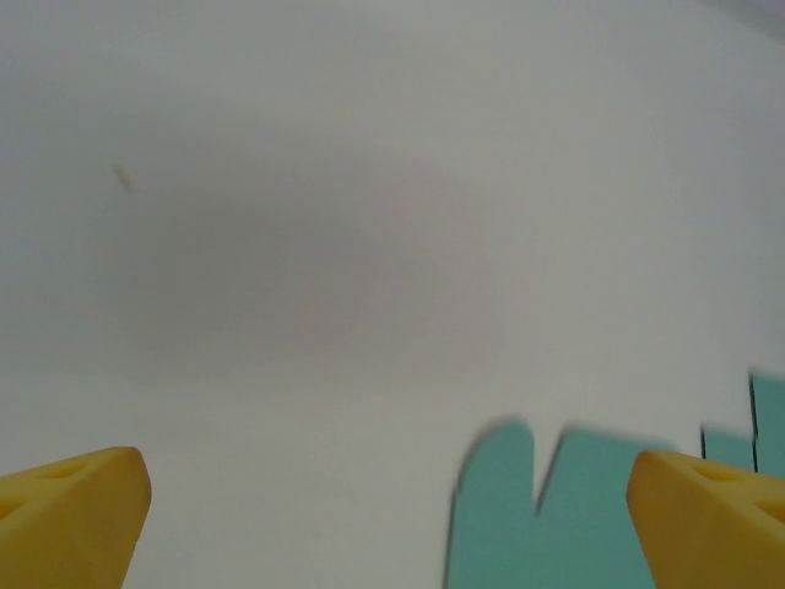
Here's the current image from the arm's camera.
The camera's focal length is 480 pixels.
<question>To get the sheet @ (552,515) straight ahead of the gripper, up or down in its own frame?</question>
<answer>Down</answer>
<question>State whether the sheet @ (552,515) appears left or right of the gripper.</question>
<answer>Right</answer>
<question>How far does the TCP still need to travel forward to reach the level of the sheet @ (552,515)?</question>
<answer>About 7.8 cm</answer>
